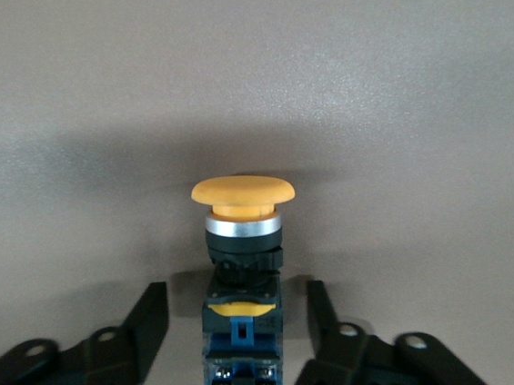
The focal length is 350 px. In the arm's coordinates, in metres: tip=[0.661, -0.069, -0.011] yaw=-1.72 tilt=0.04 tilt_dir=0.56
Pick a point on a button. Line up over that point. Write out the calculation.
Button: at (242, 222)
Where the gripper would land: (236, 296)
Offset right in the image: about 0.006 m
Offset up in the image: about 0.042 m
Image right, in the arm's axes = (cos(yaw), sin(yaw)) = (cos(-1.72), sin(-1.72)) = (-0.149, -0.989)
Image up, in the arm's axes = (-sin(yaw), cos(yaw)) = (0.989, -0.149)
Move = offset right * image right + offset up * image up = 0.006 * (-0.149, -0.989) + 0.042 * (0.989, -0.149) = (0.041, -0.012) m
Goal = tip + move = (0.661, -0.069) + (0.041, -0.012) = (0.702, -0.081) m
Distance to move = sqrt(0.041^2 + (-0.012)^2) = 0.043 m
Lined up already (within 0.02 m)? 0.043 >= 0.02, so no
